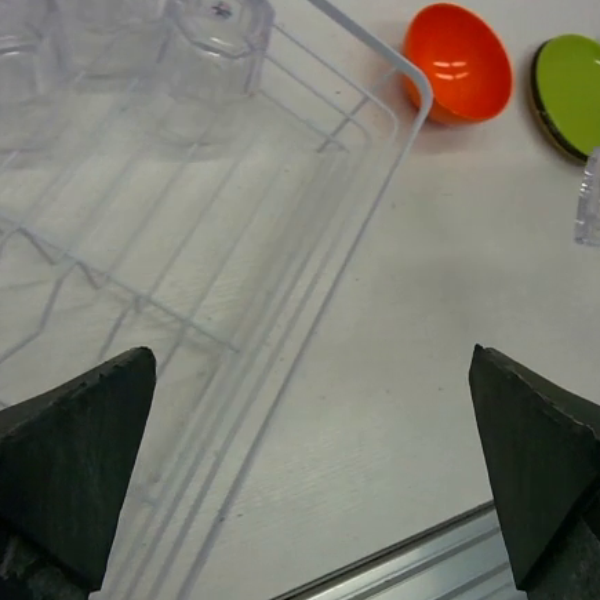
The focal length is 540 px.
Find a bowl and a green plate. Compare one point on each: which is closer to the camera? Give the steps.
Bowl: at (453, 46), depth ≈ 49.6 cm
Green plate: at (586, 101), depth ≈ 59.8 cm
Depths: 49.6 < 59.8
Closer: bowl
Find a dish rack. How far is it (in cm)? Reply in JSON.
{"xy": [90, 247], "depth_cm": 36.6}
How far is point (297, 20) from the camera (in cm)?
47.2
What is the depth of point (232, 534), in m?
0.367
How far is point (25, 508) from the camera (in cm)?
8.9
